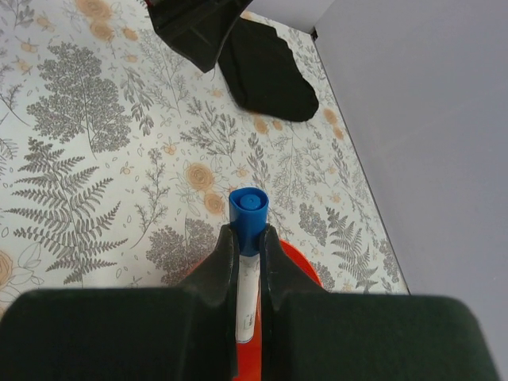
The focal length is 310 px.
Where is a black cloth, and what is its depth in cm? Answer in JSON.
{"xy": [267, 83], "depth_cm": 54.3}
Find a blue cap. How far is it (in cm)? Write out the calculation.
Location: (248, 202)
Opposite edges: (248, 187), (248, 255)
Size in pixels = 255 - 187 = 68 px
Physical size ~ 3.1 cm
Depth = focal length * physical size / size in pixels = 310 * 3.1 / 68 = 14.1 cm
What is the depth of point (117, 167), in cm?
36.1
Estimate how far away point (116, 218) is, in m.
0.337
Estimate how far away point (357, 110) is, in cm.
68.3
